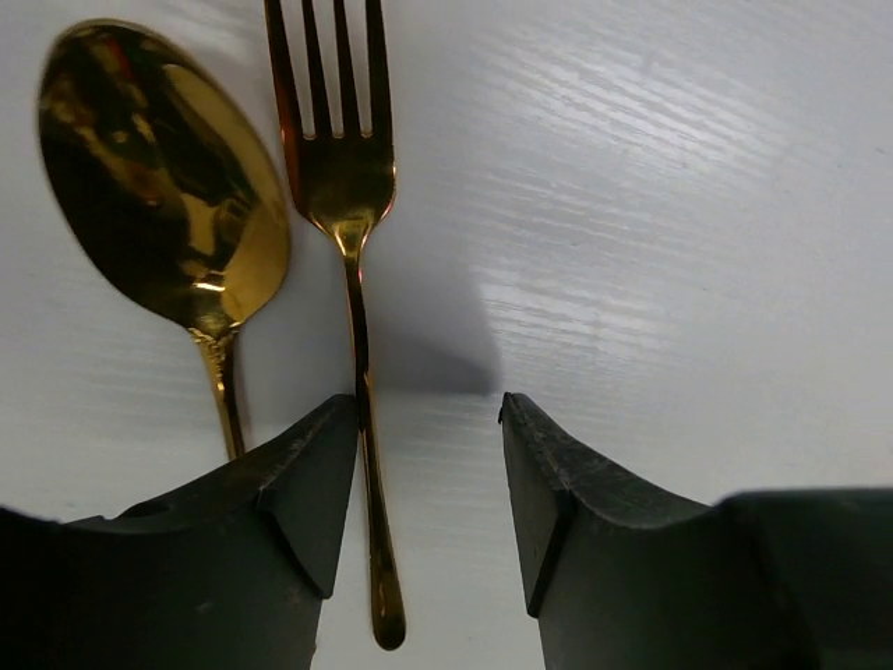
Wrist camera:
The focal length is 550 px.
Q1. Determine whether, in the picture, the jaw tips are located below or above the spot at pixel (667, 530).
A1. Above.

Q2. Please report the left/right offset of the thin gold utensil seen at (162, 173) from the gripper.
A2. 4.5 cm left.

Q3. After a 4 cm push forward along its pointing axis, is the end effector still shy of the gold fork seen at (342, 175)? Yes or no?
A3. No.

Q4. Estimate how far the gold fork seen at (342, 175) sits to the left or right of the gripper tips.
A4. 1.7 cm left.

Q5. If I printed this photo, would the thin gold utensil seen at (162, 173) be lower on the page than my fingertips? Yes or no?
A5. No.

